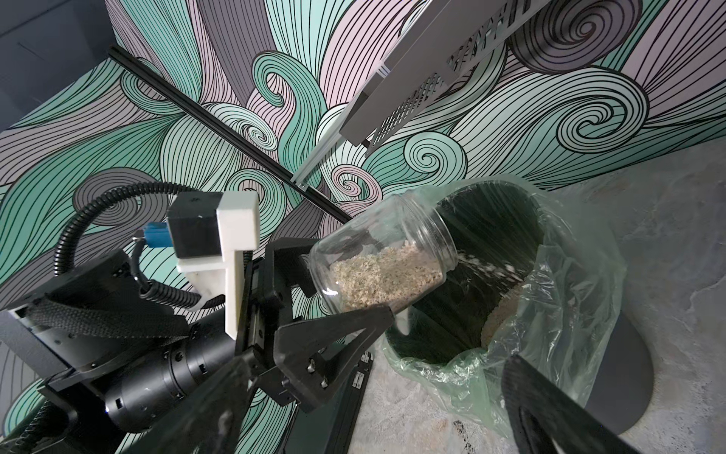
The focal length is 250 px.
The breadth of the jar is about eleven centimetres.
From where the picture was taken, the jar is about twenty centimetres away.
